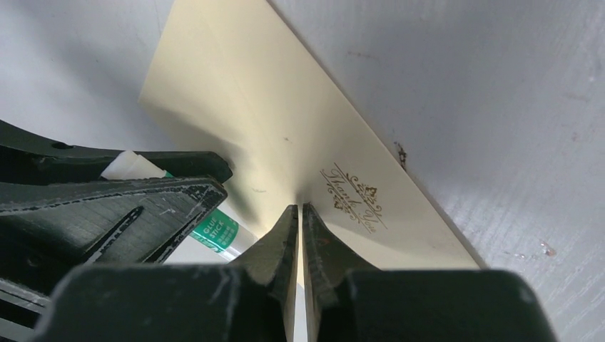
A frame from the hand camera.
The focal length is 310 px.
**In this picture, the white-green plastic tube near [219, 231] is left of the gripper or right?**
Left

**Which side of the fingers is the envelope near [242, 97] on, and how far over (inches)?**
1.0 inches to the left

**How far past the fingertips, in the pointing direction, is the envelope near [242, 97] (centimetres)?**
3.3 centimetres

